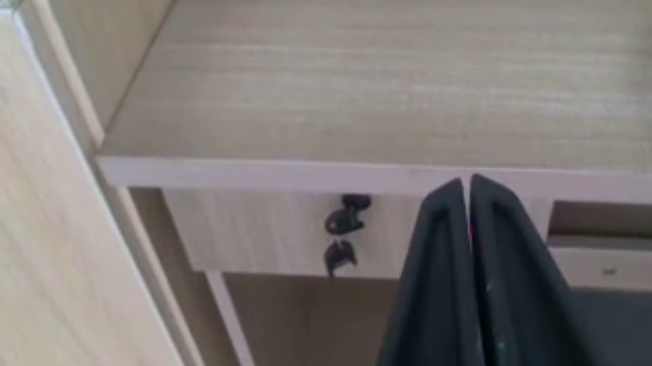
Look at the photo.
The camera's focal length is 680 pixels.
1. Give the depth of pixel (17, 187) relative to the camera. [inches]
18.4
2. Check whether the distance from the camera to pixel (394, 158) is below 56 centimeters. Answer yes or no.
yes
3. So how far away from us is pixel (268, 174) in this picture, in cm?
43.7
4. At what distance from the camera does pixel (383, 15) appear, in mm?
534
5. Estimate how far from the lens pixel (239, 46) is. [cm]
51.5
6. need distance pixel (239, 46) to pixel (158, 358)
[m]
0.283
